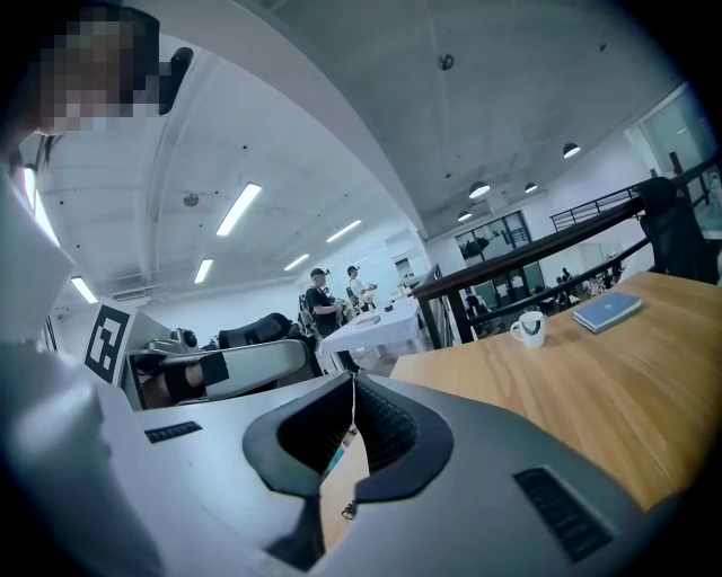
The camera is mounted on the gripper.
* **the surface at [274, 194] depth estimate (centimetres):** 294.6
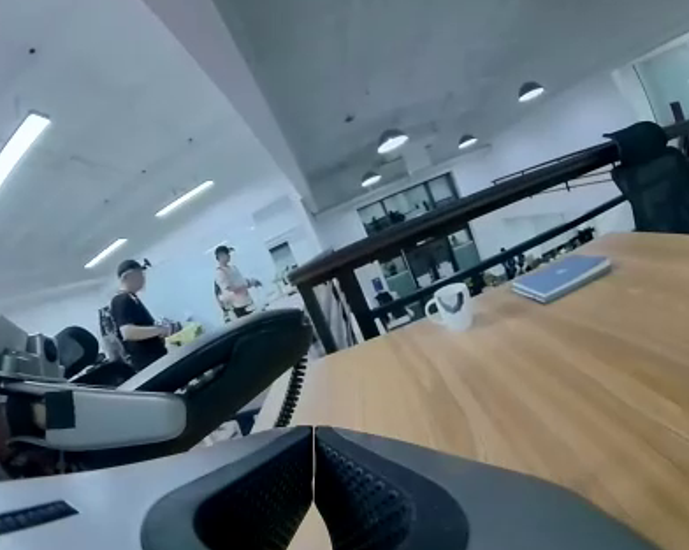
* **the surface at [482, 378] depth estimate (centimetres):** 38.7
